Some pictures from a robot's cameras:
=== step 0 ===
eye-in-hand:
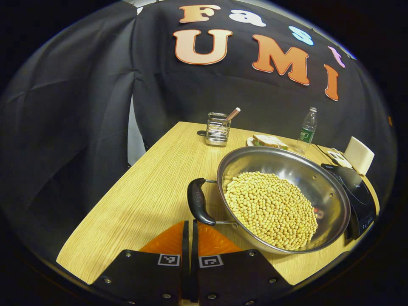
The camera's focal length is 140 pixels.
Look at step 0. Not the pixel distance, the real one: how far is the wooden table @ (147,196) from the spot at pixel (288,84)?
Approximately 32.1 inches.
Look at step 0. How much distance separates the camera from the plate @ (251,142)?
Approximately 19.3 inches.
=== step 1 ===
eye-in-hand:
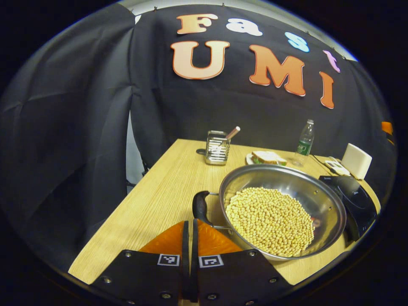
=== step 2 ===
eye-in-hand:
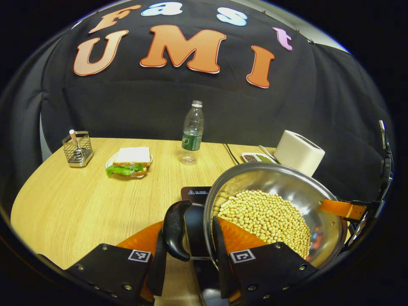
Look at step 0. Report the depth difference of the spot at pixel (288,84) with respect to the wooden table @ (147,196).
Just about 13.0 inches.
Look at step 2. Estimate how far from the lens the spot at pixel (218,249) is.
Maybe 2.9 inches.
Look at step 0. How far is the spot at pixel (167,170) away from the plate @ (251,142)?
I'd say 13.5 inches.
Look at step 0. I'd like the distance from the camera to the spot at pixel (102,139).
Around 20.6 inches.
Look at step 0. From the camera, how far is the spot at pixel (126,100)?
Its depth is about 24.0 inches.
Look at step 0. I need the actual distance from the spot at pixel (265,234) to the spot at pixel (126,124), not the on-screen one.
That's roughly 31.2 inches.
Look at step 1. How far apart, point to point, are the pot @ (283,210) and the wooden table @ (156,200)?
10.4 inches or so.
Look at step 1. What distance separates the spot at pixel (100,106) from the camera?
It's about 18.3 inches away.
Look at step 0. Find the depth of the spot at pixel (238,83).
Roughly 23.6 inches.
